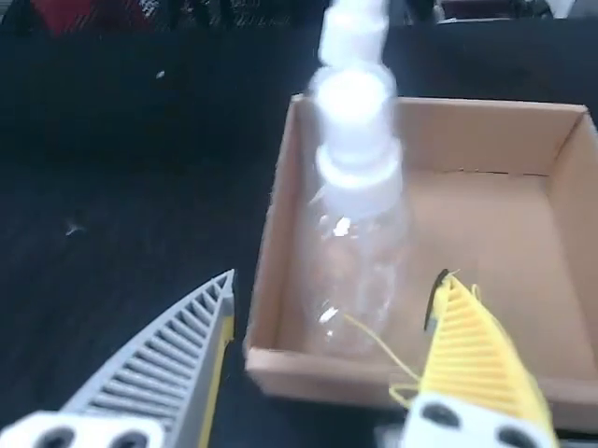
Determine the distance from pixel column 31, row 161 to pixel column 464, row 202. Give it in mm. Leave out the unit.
299
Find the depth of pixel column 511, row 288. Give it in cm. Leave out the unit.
22.0
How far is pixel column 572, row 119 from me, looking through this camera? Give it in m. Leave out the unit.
0.220
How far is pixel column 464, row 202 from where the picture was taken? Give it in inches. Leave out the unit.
10.0
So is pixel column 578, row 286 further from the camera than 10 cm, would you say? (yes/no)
Yes
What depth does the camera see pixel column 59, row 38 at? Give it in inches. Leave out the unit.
16.4
